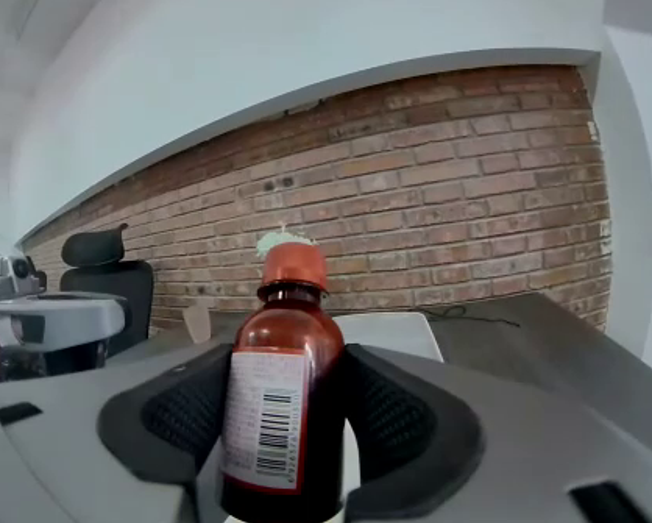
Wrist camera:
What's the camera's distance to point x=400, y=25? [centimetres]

44.0 cm

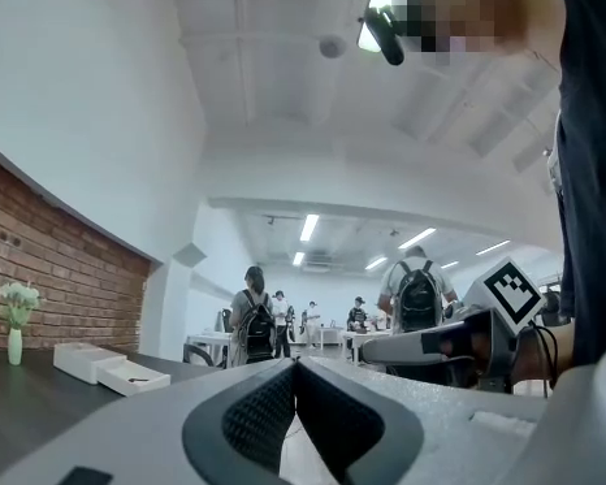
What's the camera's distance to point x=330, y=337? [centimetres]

481.5 cm

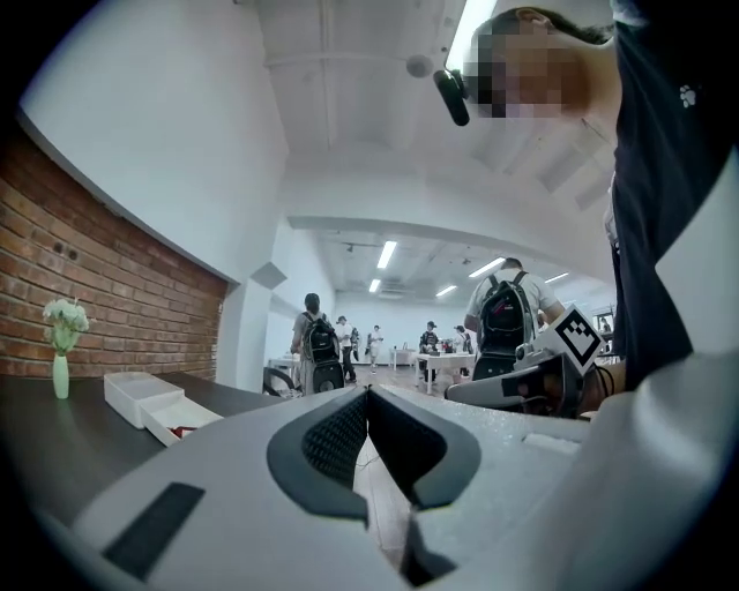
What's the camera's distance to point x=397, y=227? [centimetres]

170.1 cm

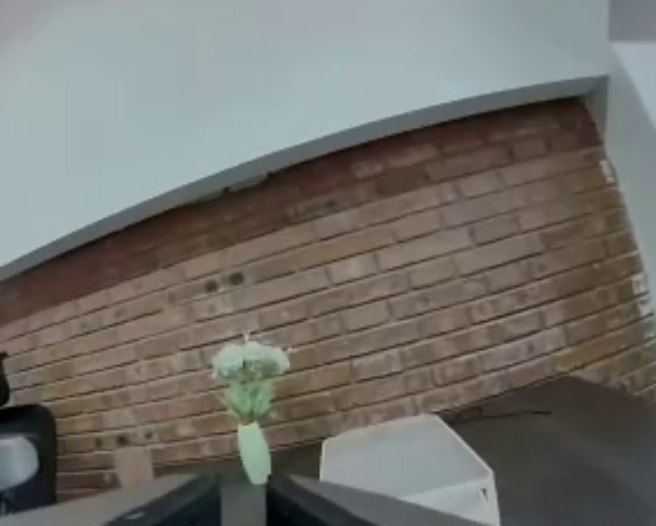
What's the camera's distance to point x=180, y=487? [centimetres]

8.3 cm

